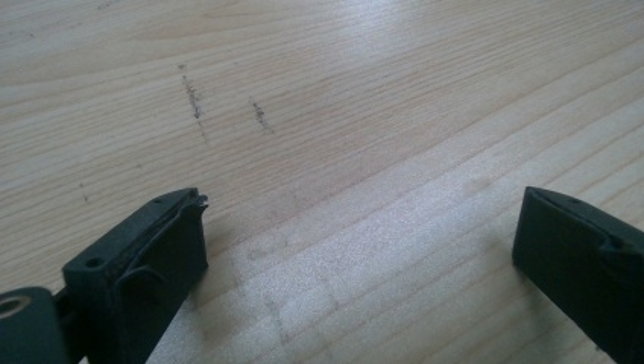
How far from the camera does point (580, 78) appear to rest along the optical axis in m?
0.13

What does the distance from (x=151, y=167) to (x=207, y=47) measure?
58 millimetres

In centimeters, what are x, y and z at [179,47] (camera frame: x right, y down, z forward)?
(-6.0, -5.7, 13.8)

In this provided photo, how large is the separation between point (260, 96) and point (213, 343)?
85 mm

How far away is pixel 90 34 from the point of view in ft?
0.47

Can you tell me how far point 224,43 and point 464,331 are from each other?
13.7 centimetres

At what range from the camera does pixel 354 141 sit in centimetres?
11.6

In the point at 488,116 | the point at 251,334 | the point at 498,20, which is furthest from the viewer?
the point at 498,20

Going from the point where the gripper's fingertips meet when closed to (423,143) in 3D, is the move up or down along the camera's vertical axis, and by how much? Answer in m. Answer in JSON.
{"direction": "up", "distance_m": 0.021}

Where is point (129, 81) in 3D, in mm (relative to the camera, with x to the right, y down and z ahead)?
(-77, -40, 130)

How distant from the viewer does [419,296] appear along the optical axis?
0.303 ft

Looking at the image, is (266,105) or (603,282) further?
(266,105)

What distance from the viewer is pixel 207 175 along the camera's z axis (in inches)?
4.35

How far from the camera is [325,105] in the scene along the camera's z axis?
12.3cm

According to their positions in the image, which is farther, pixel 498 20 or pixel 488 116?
pixel 498 20

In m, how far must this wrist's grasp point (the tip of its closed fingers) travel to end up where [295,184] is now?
0.02

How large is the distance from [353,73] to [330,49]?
0.053 feet

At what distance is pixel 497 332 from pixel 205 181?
97 mm

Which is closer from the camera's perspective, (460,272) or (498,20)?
(460,272)

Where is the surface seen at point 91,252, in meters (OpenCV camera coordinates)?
(-0.042, 0.013, 0.059)

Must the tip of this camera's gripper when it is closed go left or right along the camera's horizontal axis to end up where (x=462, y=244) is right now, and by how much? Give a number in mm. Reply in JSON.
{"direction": "right", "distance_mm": 33}

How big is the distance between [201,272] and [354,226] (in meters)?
0.05

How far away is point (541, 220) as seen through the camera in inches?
3.05

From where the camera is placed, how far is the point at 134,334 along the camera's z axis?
0.06 metres

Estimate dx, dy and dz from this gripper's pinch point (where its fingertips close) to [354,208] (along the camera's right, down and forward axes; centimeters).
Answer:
(0.1, 0.1, -0.9)

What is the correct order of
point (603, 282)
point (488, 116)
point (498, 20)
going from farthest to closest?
point (498, 20) > point (488, 116) > point (603, 282)

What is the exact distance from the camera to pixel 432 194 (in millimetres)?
107
